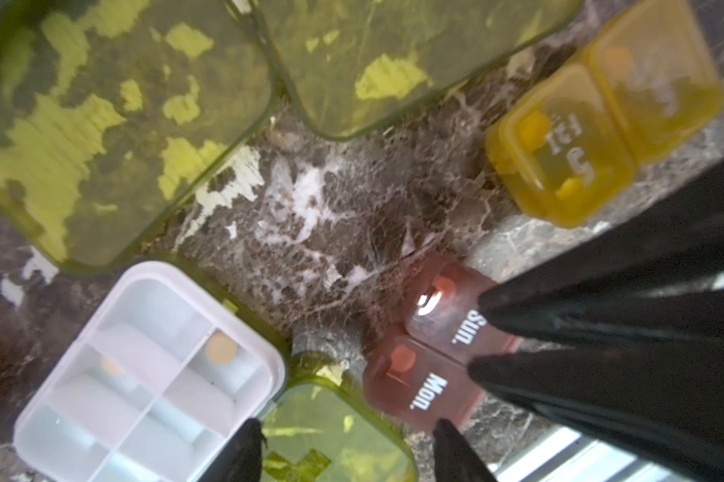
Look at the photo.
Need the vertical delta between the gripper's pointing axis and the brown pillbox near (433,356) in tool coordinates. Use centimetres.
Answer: It's 1.0 cm up.
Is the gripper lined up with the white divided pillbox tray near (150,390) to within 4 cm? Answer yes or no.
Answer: no
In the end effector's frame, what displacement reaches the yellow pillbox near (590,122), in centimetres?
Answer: 7.2 cm right, 7.9 cm up and 3.7 cm forward in the hand's frame.
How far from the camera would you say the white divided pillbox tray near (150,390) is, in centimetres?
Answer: Close to 10.8 cm.
